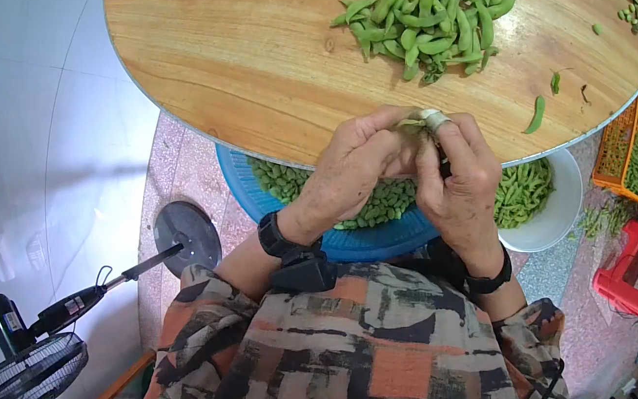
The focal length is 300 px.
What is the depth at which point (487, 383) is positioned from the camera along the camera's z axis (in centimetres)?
19.8

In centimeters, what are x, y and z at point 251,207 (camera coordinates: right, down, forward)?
(-9.3, 1.2, 40.7)

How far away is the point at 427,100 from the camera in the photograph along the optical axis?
285mm

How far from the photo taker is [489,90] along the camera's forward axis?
0.883ft

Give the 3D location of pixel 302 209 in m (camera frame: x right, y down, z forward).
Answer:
(-0.014, 0.009, 0.264)

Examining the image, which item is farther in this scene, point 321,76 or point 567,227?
point 567,227

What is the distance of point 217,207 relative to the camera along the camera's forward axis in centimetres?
124.1

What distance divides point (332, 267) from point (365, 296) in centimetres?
5.1

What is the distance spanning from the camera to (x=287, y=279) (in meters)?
0.295

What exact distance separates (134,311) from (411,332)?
6.072 ft

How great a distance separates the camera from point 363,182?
240mm

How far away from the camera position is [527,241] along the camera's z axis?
26.35 inches

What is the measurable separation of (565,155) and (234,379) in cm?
83.4

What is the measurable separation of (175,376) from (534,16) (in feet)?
1.759

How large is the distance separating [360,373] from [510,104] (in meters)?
0.311

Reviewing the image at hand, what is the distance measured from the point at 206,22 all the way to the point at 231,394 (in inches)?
16.13

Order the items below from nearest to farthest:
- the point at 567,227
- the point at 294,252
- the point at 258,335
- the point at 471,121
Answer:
1. the point at 471,121
2. the point at 258,335
3. the point at 294,252
4. the point at 567,227

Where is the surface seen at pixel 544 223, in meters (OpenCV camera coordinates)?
(0.672, 0.089, 0.717)

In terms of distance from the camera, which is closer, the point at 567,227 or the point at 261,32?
the point at 261,32

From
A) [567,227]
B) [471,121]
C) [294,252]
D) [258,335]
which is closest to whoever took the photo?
[471,121]

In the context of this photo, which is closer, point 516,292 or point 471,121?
point 471,121

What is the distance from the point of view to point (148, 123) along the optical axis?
1126 mm

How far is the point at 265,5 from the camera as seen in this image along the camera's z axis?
0.996ft
